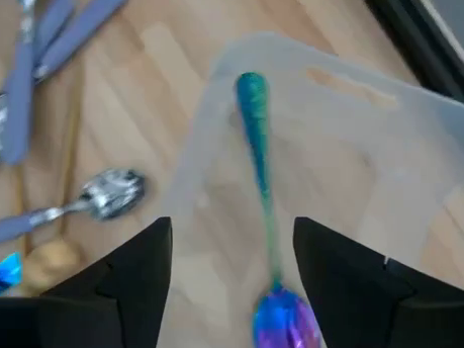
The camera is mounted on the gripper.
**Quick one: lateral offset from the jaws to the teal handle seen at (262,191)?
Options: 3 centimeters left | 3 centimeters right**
3 centimeters right

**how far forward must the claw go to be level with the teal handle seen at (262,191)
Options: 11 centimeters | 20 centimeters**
11 centimeters

